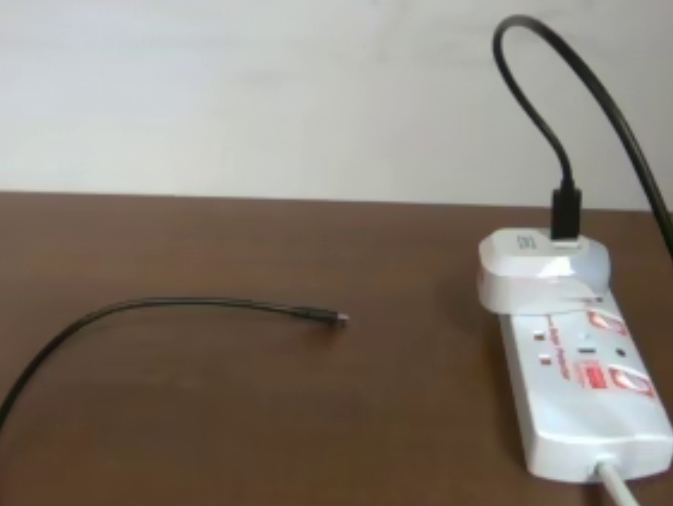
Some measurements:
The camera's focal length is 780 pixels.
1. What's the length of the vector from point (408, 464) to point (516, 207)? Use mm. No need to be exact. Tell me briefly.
Roughly 313mm.
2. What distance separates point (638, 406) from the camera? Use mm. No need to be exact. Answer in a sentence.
The camera is 356mm from point (638, 406).
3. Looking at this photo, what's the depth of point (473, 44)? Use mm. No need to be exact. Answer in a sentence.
It's roughly 569mm from the lens.
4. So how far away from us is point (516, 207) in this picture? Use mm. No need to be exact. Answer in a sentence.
That's 617mm.
